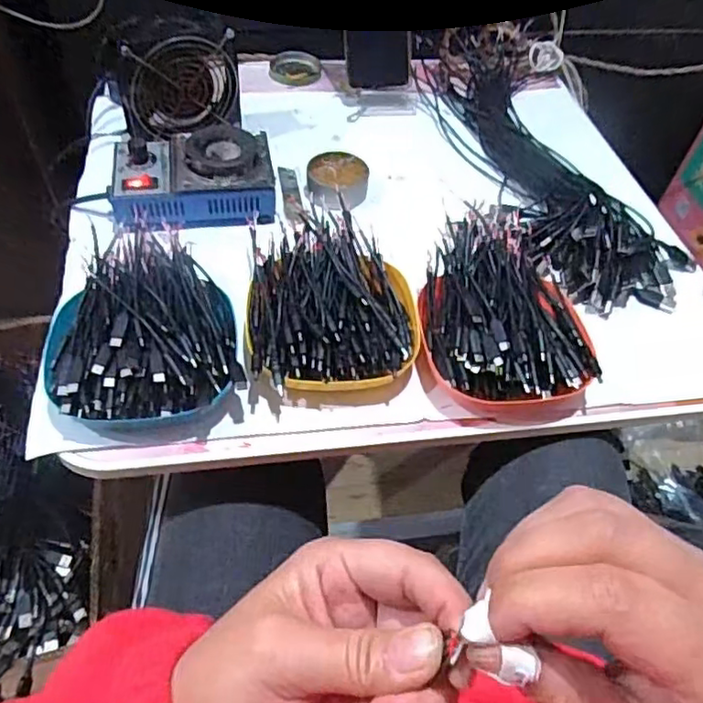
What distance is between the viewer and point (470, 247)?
52.9 centimetres

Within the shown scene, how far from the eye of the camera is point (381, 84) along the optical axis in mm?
758

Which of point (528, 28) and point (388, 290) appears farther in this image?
point (528, 28)

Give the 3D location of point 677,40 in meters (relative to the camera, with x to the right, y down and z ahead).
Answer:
(0.480, -0.457, 0.921)

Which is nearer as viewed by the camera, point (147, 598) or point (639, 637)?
point (639, 637)

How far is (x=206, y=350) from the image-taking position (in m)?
0.46

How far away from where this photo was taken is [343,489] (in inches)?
38.93

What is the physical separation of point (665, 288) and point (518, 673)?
498 millimetres

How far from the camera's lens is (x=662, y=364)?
0.54m

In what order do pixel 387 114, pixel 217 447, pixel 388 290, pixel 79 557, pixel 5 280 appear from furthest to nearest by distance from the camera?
pixel 5 280 → pixel 387 114 → pixel 79 557 → pixel 388 290 → pixel 217 447

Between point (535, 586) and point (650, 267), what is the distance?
0.50 m

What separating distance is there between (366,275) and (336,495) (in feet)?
1.77

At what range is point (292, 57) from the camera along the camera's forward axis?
81.7 cm

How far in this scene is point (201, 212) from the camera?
22.79 inches

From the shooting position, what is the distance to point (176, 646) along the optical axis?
0.24 m

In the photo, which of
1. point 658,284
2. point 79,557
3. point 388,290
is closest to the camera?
point 388,290

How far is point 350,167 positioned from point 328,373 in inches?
10.92

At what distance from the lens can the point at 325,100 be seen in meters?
0.77

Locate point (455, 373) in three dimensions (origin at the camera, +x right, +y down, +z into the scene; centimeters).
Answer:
(7.8, 1.7, 47.3)

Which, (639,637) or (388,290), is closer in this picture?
(639,637)

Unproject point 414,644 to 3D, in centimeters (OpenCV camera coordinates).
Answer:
(2.0, 9.4, 20.0)

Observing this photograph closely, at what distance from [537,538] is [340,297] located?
0.33 metres

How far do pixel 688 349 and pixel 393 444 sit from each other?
0.28 meters
